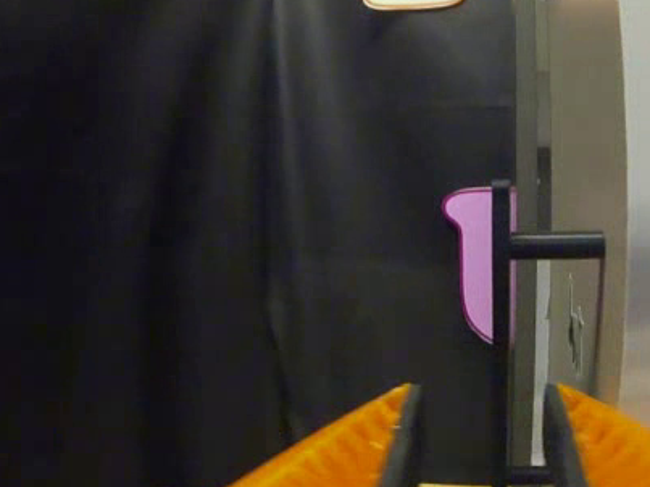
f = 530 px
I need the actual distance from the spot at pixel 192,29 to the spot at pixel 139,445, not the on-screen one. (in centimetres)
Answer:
60.7
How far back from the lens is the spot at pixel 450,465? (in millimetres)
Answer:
794
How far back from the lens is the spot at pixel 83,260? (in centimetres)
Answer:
51.8
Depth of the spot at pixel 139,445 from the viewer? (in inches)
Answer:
22.5
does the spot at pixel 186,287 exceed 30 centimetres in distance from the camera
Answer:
Yes
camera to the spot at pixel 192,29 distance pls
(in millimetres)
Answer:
643
